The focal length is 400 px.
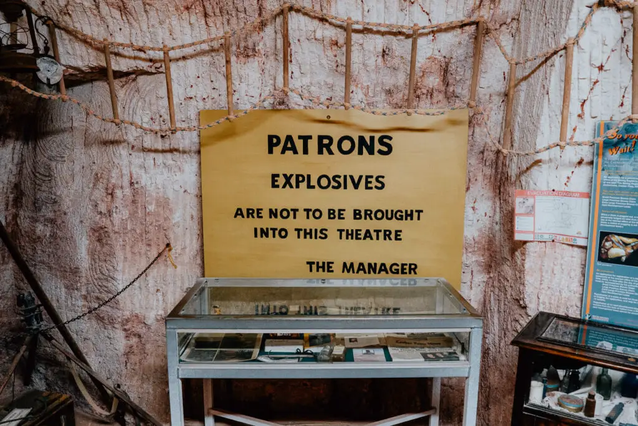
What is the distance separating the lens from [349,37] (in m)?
2.18

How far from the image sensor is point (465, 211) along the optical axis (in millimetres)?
2447

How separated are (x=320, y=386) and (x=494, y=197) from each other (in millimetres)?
1669

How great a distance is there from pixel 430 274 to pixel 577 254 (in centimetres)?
77

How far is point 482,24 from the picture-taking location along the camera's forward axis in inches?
85.8

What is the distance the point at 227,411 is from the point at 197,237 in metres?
1.06

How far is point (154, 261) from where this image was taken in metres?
2.53

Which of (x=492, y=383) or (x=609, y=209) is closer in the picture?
(x=609, y=209)

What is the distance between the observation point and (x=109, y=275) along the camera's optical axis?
2.58 meters

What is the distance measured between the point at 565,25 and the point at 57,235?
3159 mm

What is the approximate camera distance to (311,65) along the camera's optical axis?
2.35 metres

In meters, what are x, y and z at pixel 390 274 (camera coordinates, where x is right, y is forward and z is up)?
(0.45, 2.47, -0.38)

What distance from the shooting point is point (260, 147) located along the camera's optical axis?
2400 millimetres

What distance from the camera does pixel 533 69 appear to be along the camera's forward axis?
6.92 feet

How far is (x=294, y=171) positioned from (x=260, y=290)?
2.43 ft

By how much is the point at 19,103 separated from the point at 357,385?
2877 mm

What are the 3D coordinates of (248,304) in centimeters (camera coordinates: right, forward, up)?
(-40, 228, -52)

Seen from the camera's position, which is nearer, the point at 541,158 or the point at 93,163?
the point at 541,158

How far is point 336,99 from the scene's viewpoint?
93.7 inches

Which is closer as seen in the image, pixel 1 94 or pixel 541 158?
pixel 541 158

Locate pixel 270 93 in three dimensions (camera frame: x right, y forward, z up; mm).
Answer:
(-290, 2393, 714)
